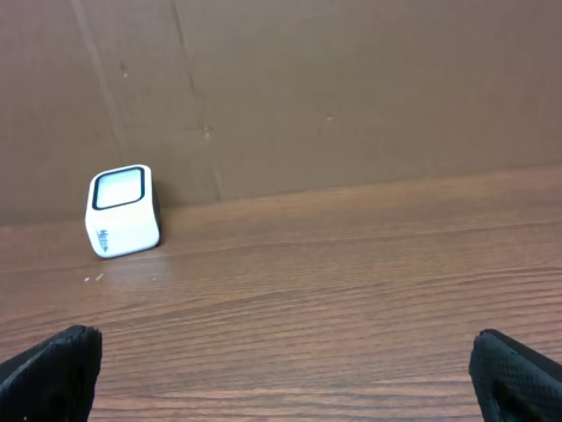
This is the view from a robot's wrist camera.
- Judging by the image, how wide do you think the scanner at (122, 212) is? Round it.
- Around 4 inches
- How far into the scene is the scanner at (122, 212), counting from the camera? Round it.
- Around 20 inches
